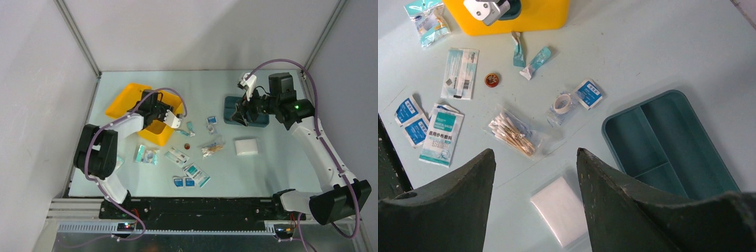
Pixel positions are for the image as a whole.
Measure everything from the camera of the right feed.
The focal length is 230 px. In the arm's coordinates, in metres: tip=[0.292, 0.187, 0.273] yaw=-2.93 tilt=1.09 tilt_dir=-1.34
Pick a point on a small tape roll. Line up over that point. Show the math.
Small tape roll: pixel (562, 103)
Where the gripper would land: (541, 165)
Error right in the image ≈ 0.040 m
Error up in the image ≈ 0.113 m
Image right, in the arm's axes = (cos(yaw), sin(yaw)) = (cos(-2.93), sin(-2.93)) = (-0.978, -0.210)
Image up, in the arm's axes = (-sin(yaw), cos(yaw)) = (0.210, -0.978)
Move = error right × image right + error up × image up = 0.040 × (-0.978, -0.210) + 0.113 × (0.210, -0.978) = (-0.015, -0.119) m
Goal = tip + move = (0.292, 0.187) + (-0.015, -0.119) = (0.277, 0.068) m
Length of the move = √((-0.015)² + (-0.119)²) = 0.120 m
Lined up already (within 0.02 m)? 0.120 ≥ 0.02, so no
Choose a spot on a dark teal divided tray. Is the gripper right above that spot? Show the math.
Dark teal divided tray: pixel (679, 131)
Where the gripper would land: (541, 165)
Error right in the image ≈ 0.246 m
Error up in the image ≈ 0.059 m
Image right, in the arm's axes = (cos(yaw), sin(yaw)) = (cos(-2.93), sin(-2.93)) = (-0.978, -0.210)
Image up, in the arm's axes = (-sin(yaw), cos(yaw)) = (0.210, -0.978)
Move = error right × image right + error up × image up = 0.246 × (-0.978, -0.210) + 0.059 × (0.210, -0.978) = (-0.228, -0.109) m
Goal = tip + move = (0.292, 0.187) + (-0.228, -0.109) = (0.064, 0.078) m
Length of the move = √((-0.228)² + (-0.109)²) = 0.253 m
Lined up (within 0.02 m)? 0.253 ≥ 0.02, so no
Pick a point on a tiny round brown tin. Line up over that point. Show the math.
Tiny round brown tin: pixel (491, 79)
Where the gripper would land: (541, 165)
Error right in the image ≈ -0.092 m
Error up in the image ≈ 0.159 m
Image right, in the arm's axes = (cos(yaw), sin(yaw)) = (cos(-2.93), sin(-2.93)) = (-0.978, -0.210)
Image up, in the arm's axes = (-sin(yaw), cos(yaw)) = (0.210, -0.978)
Move = error right × image right + error up × image up = -0.092 × (-0.978, -0.210) + 0.159 × (0.210, -0.978) = (0.123, -0.136) m
Goal = tip + move = (0.292, 0.187) + (0.123, -0.136) = (0.415, 0.051) m
Length of the move = √(0.123² + (-0.136)²) = 0.183 m
Lined up already (within 0.02 m)? 0.183 ≥ 0.02, so no
